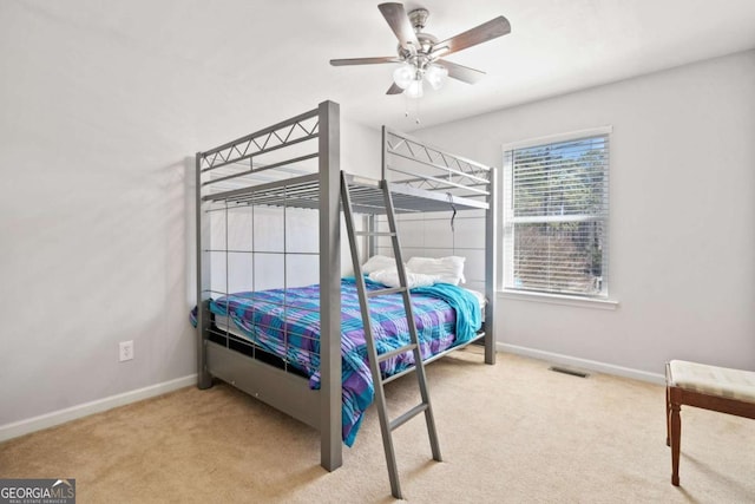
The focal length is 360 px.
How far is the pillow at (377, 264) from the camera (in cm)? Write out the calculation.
Edges: (362, 267), (394, 259)
Real span: about 36.6 cm
Span in the image = sqrt((394 - 362)^2 + (267 - 259)^2) = 33 px
Distance from the camera = focal length * real span / span in the image = 360 * 36.6 / 33 = 399.3 cm
